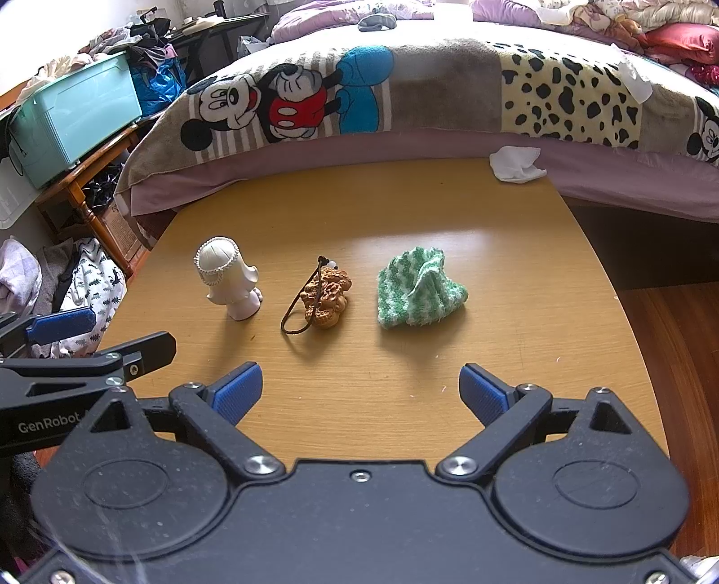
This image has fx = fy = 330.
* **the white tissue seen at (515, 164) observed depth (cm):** 43.7
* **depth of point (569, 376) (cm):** 24.0
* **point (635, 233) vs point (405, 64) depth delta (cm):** 12.0
